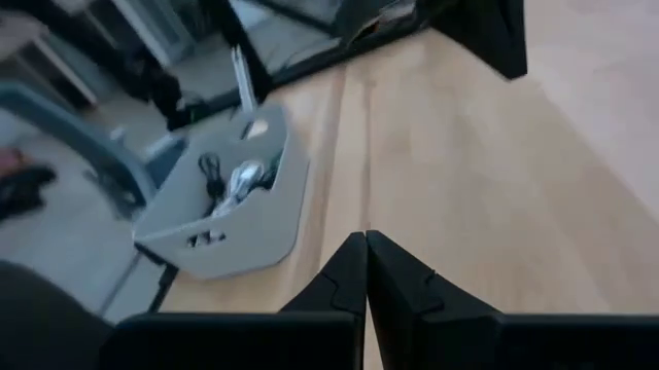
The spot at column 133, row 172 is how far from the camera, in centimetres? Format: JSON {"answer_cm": 123.1}
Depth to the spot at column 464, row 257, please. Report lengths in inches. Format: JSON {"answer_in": 9.5}
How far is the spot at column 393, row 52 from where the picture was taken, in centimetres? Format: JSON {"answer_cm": 59.2}
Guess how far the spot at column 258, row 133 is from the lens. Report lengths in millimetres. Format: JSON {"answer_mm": 432}
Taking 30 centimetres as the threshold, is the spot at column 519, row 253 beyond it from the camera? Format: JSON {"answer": false}
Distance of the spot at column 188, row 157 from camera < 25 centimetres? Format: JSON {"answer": false}
